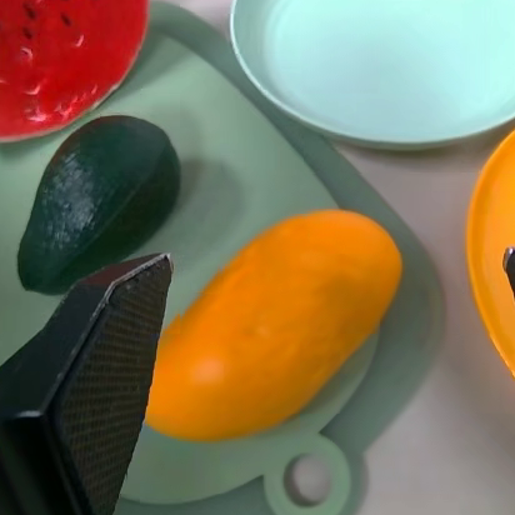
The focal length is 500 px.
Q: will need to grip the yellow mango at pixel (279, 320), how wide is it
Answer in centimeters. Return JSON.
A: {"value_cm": 5.4}
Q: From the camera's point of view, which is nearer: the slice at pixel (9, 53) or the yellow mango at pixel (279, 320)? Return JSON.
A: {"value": "yellow mango"}
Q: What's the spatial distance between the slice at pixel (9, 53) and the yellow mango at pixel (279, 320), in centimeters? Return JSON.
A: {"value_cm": 19.4}
